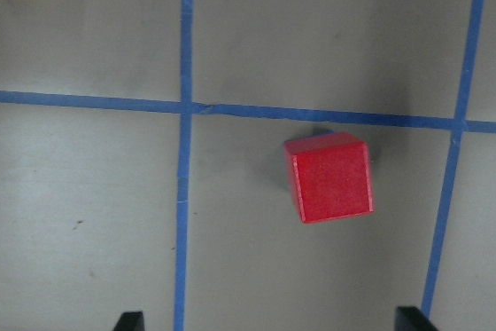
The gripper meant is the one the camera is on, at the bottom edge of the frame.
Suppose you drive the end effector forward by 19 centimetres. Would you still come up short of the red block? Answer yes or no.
no
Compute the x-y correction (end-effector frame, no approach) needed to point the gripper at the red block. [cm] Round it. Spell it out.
five centimetres to the right, five centimetres up
